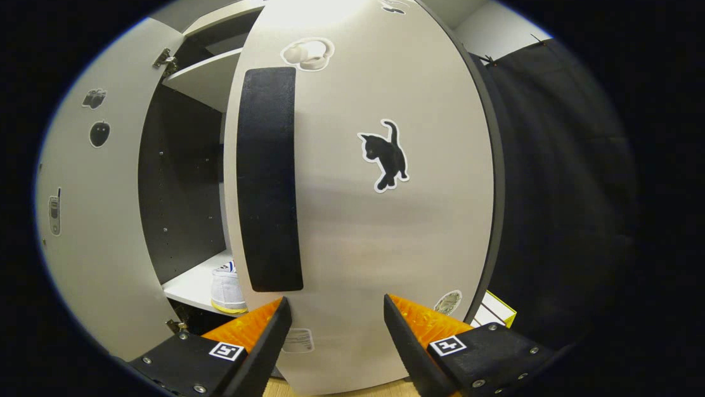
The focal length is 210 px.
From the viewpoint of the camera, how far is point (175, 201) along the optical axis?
0.751 ft

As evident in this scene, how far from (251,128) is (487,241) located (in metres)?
0.184

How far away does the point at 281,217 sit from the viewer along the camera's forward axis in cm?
10.5

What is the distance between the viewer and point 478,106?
12.1 cm

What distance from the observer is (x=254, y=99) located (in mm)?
92

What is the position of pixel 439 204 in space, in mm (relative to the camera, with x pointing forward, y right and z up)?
(121, 56, -4)

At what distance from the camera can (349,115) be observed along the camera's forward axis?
0.106 metres

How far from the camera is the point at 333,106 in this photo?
10.4cm

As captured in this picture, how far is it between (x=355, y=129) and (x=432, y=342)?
129 millimetres

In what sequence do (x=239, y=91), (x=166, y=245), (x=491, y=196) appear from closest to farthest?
(x=239, y=91) → (x=491, y=196) → (x=166, y=245)

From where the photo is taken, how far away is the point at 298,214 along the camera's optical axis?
10.8 cm

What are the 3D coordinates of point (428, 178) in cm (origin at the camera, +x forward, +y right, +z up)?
(11.8, 4.7, 1.4)

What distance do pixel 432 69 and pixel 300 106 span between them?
0.336 ft

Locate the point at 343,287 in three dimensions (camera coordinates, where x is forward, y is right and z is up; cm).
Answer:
(11.8, -0.4, -6.4)

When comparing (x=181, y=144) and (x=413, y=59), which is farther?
(x=181, y=144)

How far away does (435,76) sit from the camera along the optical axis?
113 millimetres

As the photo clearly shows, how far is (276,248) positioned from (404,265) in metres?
0.081

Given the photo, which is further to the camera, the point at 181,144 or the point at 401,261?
the point at 181,144

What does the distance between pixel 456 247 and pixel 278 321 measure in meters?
0.130

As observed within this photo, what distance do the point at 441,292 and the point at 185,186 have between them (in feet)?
1.275

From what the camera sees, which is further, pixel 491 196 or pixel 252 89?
pixel 491 196

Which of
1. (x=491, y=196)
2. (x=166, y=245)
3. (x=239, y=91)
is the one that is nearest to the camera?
(x=239, y=91)

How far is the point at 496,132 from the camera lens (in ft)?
0.401
